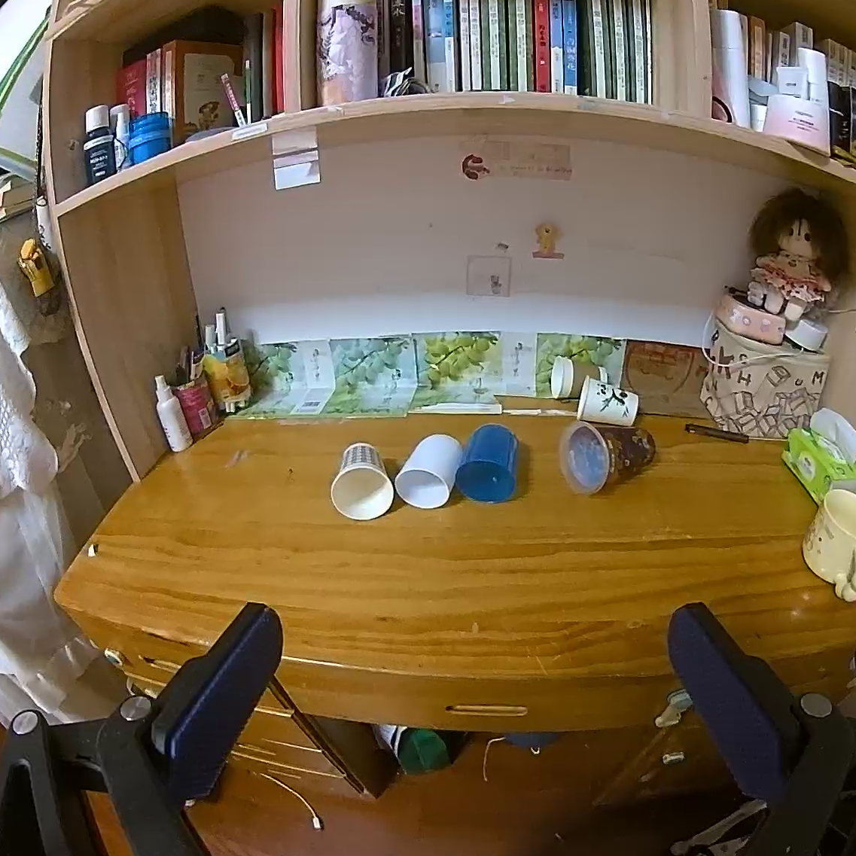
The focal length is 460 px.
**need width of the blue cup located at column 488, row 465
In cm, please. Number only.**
6.7

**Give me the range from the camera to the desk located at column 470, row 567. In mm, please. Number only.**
476

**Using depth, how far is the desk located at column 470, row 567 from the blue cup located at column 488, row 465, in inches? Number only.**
4.9

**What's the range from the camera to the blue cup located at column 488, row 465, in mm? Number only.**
534

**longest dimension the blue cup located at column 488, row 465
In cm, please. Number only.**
10.1

